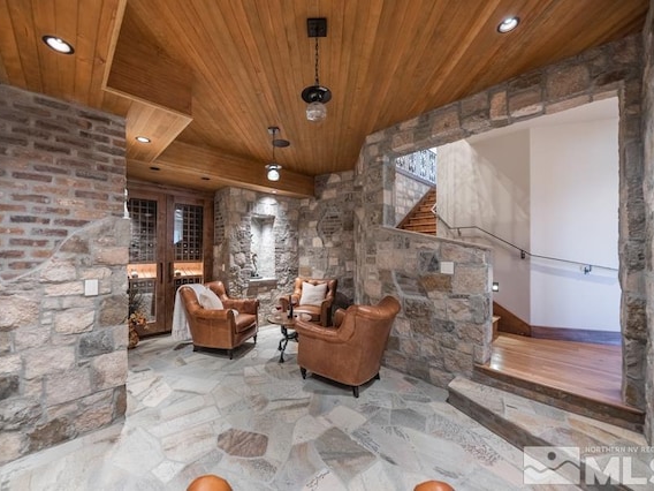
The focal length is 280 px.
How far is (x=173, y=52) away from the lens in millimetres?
1963

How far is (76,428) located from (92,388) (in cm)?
27

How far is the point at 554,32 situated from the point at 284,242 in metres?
4.50

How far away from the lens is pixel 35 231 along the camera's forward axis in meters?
1.80

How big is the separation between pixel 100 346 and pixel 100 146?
154 centimetres

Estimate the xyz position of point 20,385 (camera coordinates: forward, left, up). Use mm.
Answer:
(1744, 2061, -937)

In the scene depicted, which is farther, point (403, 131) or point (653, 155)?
point (403, 131)

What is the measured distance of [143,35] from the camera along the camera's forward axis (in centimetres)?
186

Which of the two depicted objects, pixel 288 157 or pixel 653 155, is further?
pixel 288 157

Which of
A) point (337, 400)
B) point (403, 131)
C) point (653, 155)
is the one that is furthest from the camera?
point (403, 131)

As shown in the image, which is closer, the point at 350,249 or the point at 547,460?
the point at 547,460

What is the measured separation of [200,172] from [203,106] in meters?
1.33

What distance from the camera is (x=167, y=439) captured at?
6.47 feet

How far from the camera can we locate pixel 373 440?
2.05 m

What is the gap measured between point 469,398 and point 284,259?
3.86 m

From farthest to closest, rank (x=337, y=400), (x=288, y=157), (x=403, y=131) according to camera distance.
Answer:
(x=288, y=157), (x=403, y=131), (x=337, y=400)

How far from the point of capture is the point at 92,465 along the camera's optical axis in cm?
171

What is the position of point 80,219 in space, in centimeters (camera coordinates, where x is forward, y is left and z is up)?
(196, 184, 19)

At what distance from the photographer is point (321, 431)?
214 cm

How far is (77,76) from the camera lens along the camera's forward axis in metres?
1.68

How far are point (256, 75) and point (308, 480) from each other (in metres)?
2.91

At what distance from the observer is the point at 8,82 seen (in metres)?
1.69

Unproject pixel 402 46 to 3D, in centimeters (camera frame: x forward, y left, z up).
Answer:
(195, -52, 139)
